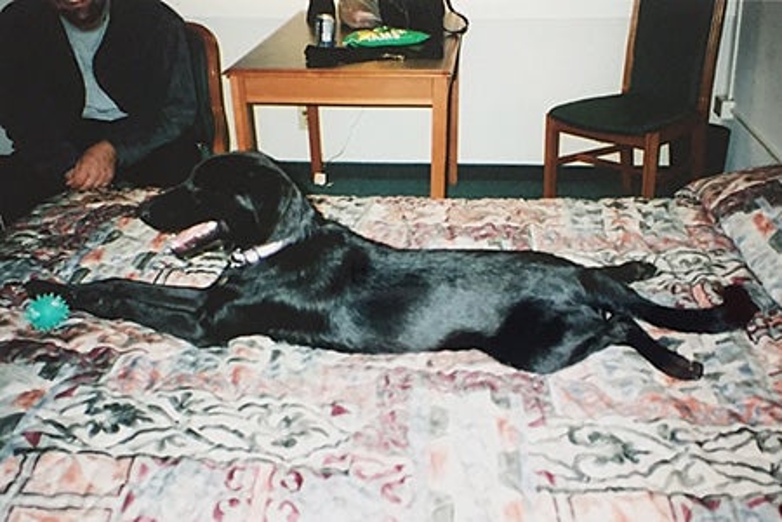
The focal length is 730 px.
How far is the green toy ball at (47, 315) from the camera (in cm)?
140.2
